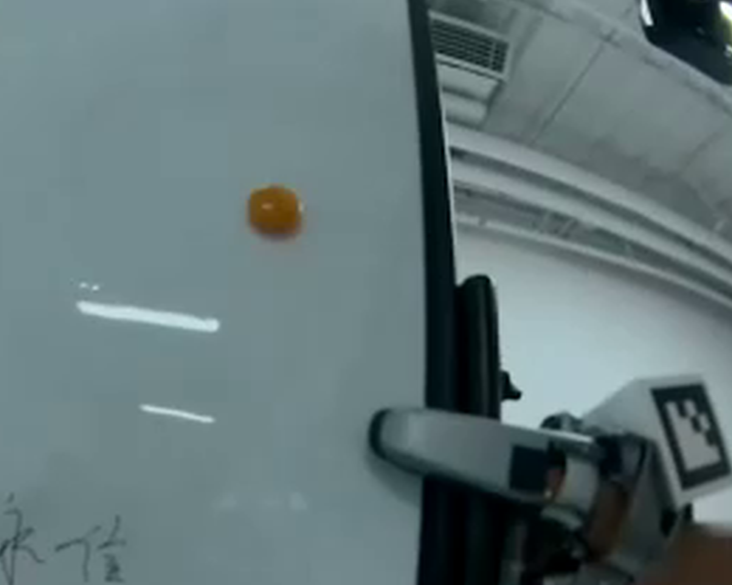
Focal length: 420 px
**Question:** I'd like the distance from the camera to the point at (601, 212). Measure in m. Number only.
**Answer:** 2.07

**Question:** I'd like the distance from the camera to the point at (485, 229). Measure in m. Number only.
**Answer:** 2.20

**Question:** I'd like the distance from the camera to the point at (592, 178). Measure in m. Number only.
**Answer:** 1.89

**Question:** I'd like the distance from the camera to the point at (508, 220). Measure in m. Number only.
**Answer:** 2.15

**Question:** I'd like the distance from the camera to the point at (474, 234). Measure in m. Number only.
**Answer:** 2.16

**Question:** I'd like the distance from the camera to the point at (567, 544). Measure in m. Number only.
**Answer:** 0.16

